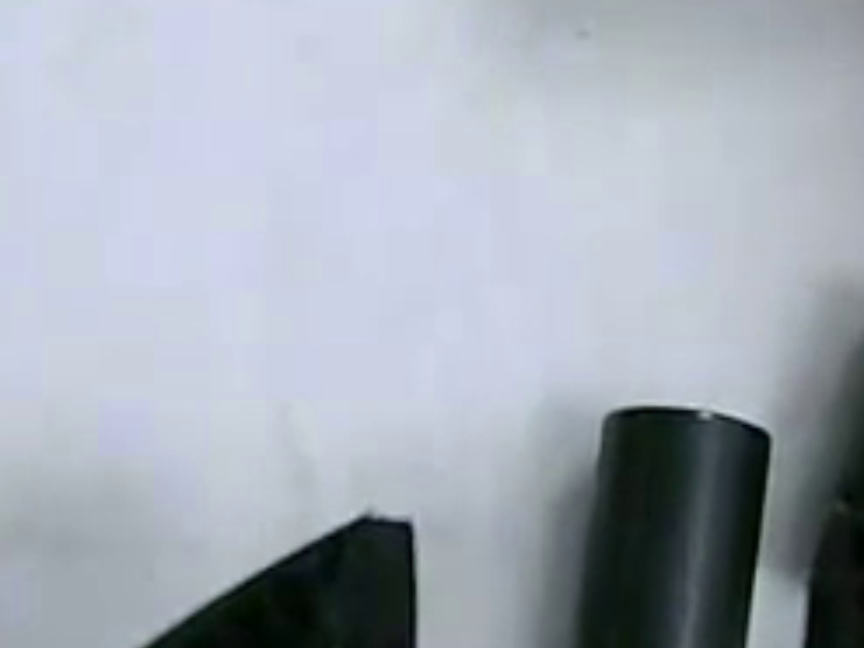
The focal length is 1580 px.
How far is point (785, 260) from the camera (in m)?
0.176
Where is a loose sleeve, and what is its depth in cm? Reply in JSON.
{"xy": [662, 579], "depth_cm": 15.5}
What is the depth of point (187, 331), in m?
0.181
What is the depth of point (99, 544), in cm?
17.7
